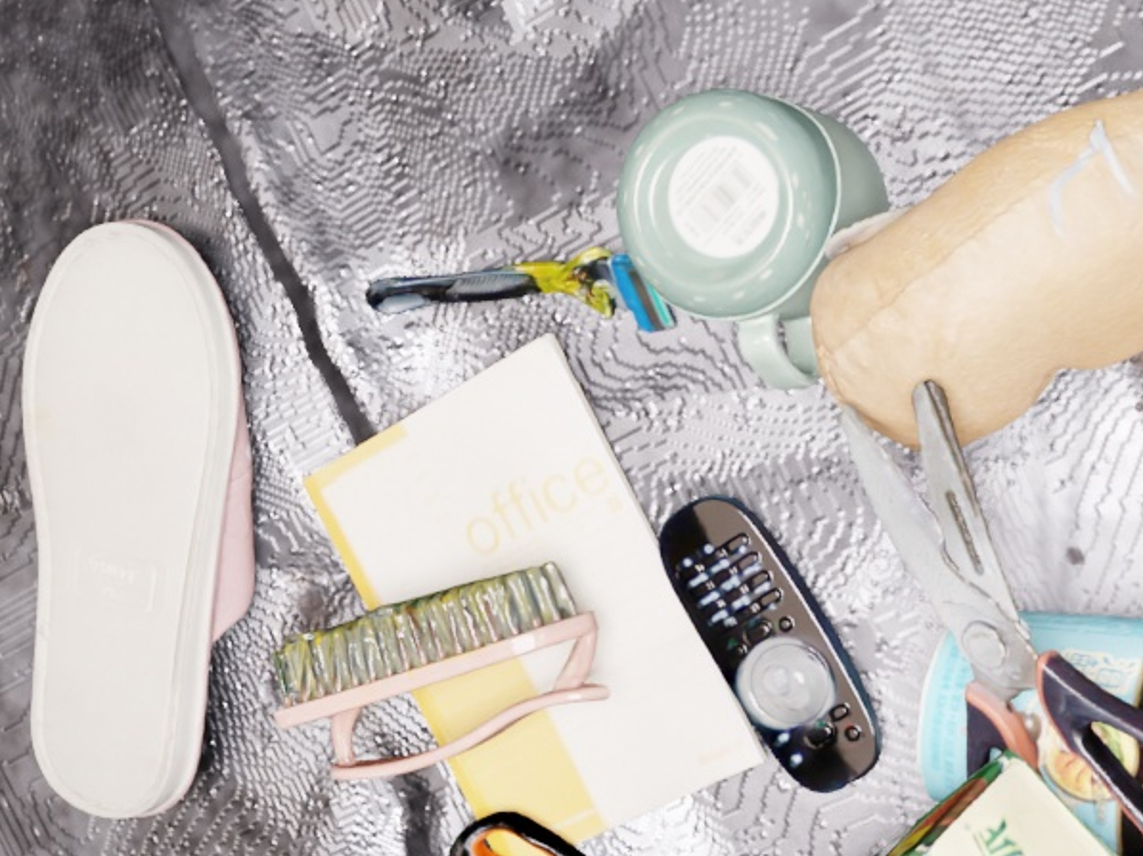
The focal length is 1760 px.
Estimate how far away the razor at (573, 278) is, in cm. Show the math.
Edge pixels: (365, 294), (675, 317)
Actual size parallel to the image plane ≈ 13.3 cm
Apparent size = √((675 - 365)² + (317 - 294)²) = 311 px
Distance = focal length × actual size / apparent size = 1760 × 13.3 / 311 = 75.3 cm
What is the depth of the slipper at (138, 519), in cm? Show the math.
Edge pixels: (130, 221), (149, 816)
Actual size parallel to the image plane ≈ 27.3 cm
Apparent size = √((149 - 130)² + (816 - 221)²) = 595 px
Distance = focal length × actual size / apparent size = 1760 × 27.3 / 595 = 80.8 cm
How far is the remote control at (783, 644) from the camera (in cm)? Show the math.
Edge pixels: (690, 501), (855, 780)
Actual size parallel to the image plane ≈ 13.7 cm
Apparent size = √((855 - 690)² + (780 - 501)²) = 324 px
Distance = focal length × actual size / apparent size = 1760 × 13.7 / 324 = 74.4 cm
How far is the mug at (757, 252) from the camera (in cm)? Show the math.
Edge pixels: (844, 125), (746, 361)
Actual size parallel to the image plane ≈ 9.8 cm
Apparent size = √((844 - 746)² + (361 - 125)²) = 256 px
Distance = focal length × actual size / apparent size = 1760 × 9.8 / 256 = 67.4 cm
